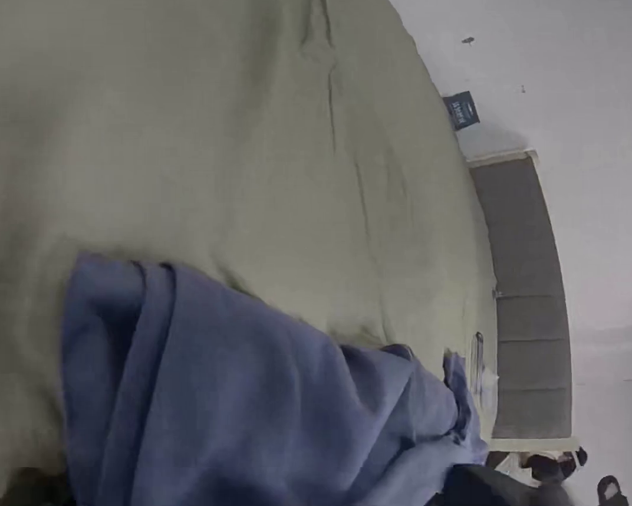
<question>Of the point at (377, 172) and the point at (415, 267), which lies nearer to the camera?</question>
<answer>point at (377, 172)</answer>
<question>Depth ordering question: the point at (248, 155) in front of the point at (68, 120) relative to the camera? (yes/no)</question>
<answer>no</answer>
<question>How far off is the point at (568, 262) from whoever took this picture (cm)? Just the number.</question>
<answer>212</answer>
